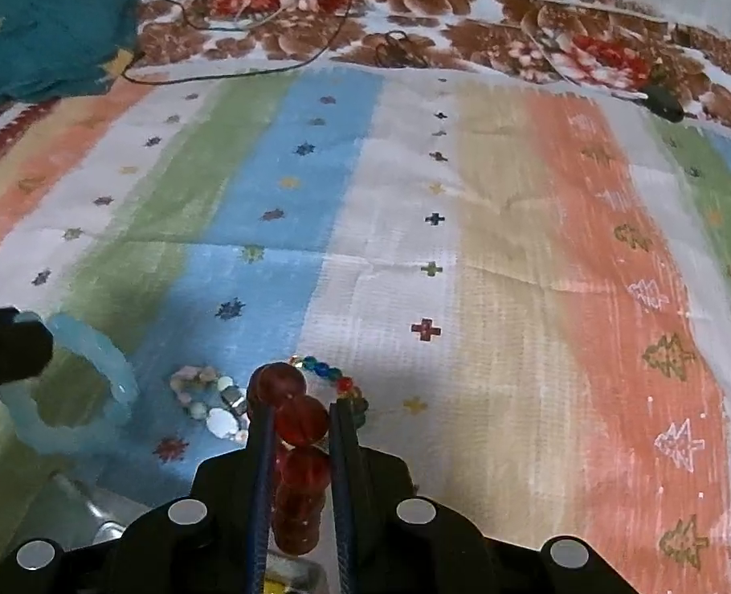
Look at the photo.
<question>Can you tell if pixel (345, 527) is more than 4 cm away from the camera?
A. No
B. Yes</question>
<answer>B.</answer>
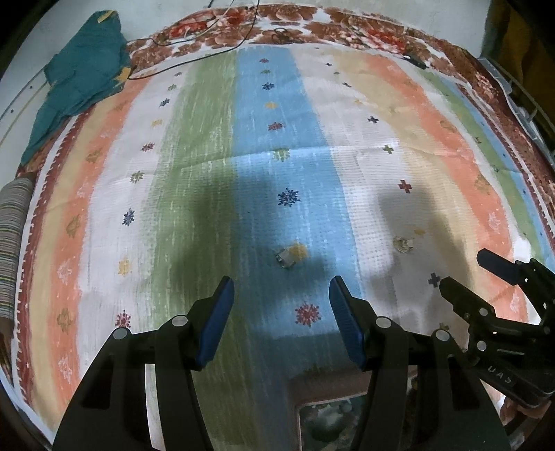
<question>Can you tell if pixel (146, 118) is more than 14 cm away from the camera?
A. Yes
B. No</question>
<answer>A.</answer>
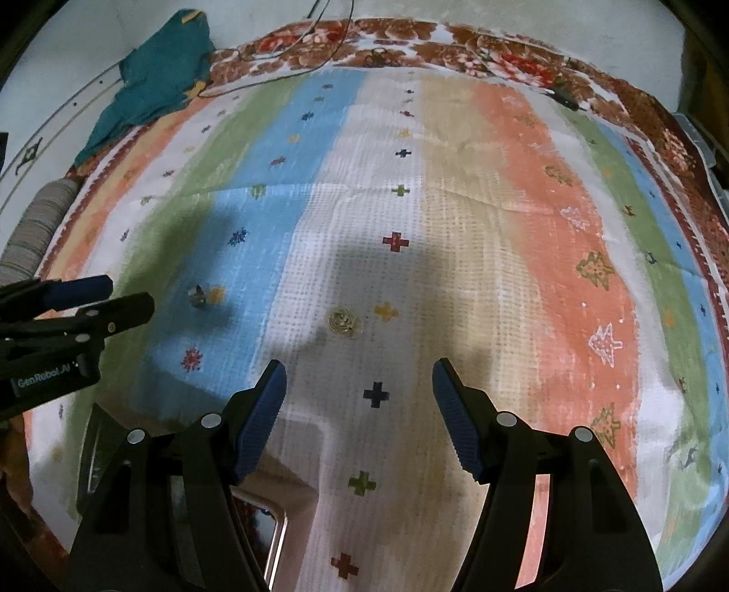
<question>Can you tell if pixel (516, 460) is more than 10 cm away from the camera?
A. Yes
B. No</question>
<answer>B.</answer>
